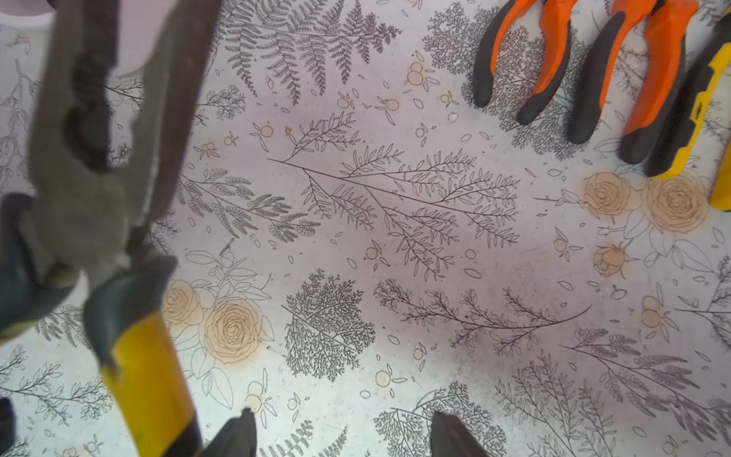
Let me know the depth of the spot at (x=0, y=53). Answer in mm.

That's 242 millimetres.

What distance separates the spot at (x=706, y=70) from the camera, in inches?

Looks like 9.0 inches.

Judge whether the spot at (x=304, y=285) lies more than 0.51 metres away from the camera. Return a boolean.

false

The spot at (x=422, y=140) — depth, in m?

0.235 metres.

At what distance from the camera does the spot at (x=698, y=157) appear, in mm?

236 millimetres, roughly.

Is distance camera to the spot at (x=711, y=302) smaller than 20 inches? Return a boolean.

true

